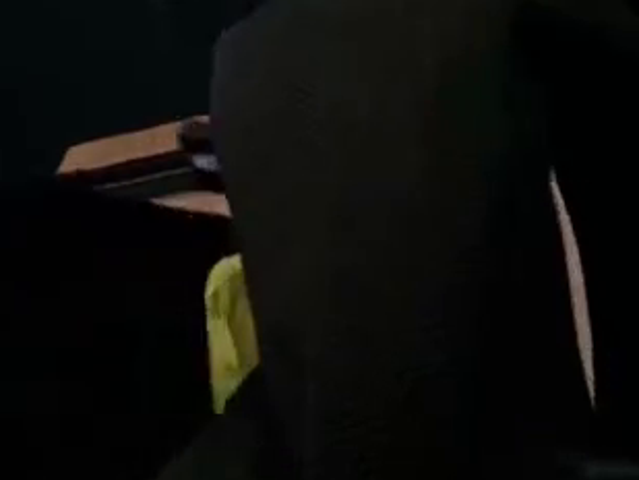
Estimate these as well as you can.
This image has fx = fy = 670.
Q1. the depth at the surface at (x=85, y=125)? Round it. Don't use digits.
A1. One hundred fifty-one centimetres

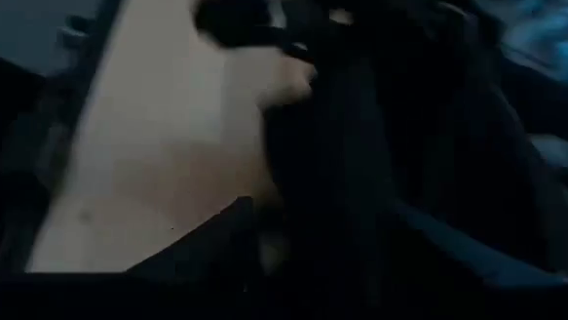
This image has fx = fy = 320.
Q2. the depth at the surface at (x=227, y=227)? Round it. Don't use digits.
A2. Eight centimetres

